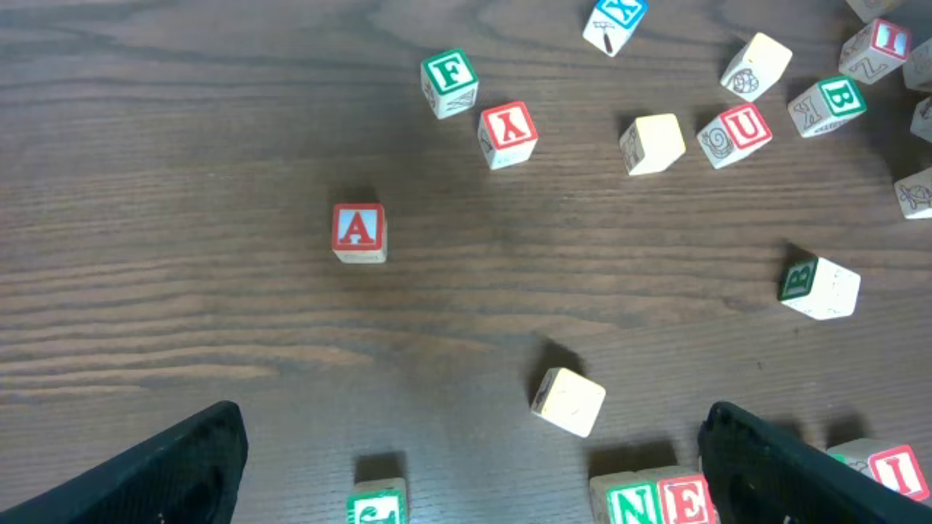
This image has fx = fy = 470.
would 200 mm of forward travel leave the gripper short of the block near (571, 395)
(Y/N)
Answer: N
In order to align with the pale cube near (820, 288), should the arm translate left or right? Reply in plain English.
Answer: Right!
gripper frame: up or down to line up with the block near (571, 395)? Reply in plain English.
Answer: It's down.
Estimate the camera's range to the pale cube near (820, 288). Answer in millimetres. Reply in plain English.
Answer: I'd estimate 303 mm.
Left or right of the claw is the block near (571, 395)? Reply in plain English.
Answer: That's right.
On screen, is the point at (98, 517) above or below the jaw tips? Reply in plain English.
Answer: In the 2D image, the point at (98, 517) is below the jaw tips.
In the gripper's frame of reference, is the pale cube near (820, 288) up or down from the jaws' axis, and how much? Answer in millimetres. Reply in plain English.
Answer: It's 76 mm down.
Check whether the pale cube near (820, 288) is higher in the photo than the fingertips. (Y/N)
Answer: Y.
